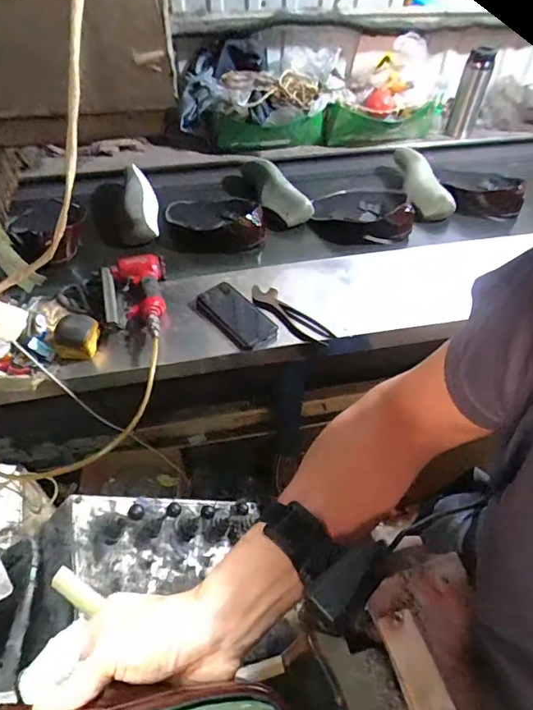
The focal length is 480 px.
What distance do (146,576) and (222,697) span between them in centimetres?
41.6

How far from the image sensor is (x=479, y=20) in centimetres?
117.9

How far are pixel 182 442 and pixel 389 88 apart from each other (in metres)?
1.153

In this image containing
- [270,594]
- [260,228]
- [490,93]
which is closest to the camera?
[270,594]

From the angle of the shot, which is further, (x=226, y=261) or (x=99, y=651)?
(x=226, y=261)

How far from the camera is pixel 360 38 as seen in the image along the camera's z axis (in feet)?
3.983

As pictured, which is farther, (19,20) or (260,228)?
(260,228)

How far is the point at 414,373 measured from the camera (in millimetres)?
422

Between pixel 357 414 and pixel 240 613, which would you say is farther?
pixel 357 414

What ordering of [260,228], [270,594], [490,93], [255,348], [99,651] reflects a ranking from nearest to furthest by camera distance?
[99,651]
[270,594]
[255,348]
[260,228]
[490,93]

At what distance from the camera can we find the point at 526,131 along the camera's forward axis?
1300mm

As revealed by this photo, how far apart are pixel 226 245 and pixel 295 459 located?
2.530 ft

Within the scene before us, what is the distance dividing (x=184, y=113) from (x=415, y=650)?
1.290m

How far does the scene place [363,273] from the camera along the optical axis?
1.035m

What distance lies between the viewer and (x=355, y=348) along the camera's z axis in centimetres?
93.1

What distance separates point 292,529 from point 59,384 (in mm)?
619

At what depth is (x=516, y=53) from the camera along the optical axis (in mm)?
1238

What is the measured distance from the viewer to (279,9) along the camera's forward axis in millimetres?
1173

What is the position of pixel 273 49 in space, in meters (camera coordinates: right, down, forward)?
(0.017, -0.781, 1.220)

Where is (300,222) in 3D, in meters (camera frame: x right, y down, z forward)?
(0.083, -0.320, 1.153)

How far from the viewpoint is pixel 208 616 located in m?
0.327

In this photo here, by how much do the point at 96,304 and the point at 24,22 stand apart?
0.499 meters

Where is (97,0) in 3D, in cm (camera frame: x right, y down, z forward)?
(-23.2, -48.7, 65.6)
